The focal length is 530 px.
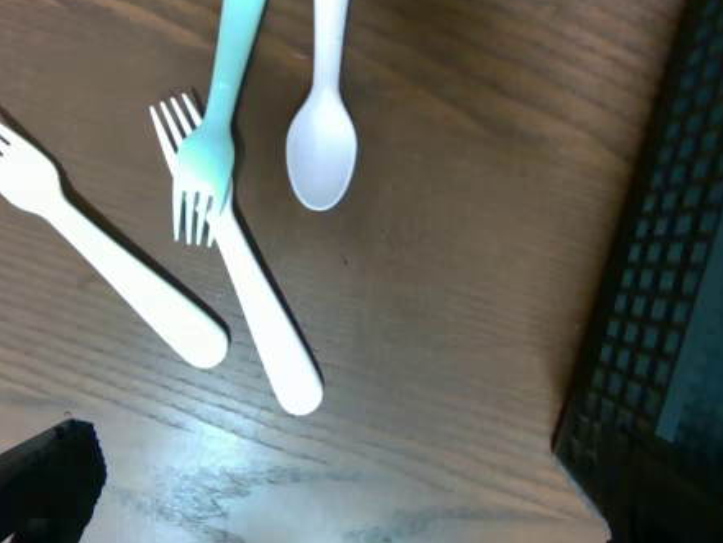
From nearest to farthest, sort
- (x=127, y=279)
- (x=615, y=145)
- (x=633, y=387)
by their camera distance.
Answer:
1. (x=633, y=387)
2. (x=127, y=279)
3. (x=615, y=145)

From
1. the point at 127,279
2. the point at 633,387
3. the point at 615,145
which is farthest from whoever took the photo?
the point at 615,145

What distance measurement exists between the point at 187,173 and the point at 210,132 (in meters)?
0.022

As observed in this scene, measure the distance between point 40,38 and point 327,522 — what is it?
0.893 ft

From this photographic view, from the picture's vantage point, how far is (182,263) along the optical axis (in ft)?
0.833

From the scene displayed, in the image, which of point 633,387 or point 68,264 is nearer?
point 633,387

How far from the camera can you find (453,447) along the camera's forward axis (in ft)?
0.896

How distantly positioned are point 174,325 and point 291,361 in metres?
0.058

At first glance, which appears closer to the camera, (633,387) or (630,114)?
(633,387)

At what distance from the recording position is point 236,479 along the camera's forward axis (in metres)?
0.261

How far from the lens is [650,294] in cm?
23.2

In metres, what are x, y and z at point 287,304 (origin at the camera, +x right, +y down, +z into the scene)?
(-0.036, 0.016, 0.261)

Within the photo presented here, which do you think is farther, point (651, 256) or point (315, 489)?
point (315, 489)

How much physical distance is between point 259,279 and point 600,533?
0.729ft

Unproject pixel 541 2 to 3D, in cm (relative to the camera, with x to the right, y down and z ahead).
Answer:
(9.1, -13.6, 26.8)

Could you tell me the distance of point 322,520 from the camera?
267 mm

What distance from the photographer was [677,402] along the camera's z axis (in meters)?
0.198

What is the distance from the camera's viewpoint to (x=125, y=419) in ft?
0.834

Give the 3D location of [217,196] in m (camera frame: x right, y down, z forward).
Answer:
(-0.066, -0.034, 0.240)

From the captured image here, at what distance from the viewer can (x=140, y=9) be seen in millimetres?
246

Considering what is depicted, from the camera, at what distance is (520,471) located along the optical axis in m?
0.278

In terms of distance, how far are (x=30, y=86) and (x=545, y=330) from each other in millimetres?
278

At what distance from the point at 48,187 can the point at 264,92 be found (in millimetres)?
111
